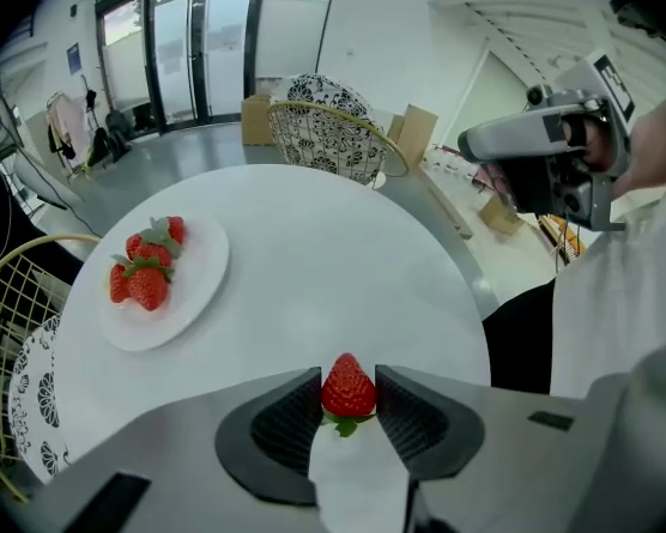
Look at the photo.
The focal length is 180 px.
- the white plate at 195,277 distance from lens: 13.8cm
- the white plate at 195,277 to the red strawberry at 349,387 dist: 14.9cm
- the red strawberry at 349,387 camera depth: 9.3cm
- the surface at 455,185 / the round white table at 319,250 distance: 383.0cm
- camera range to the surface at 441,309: 16.1cm
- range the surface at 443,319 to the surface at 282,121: 63.0cm
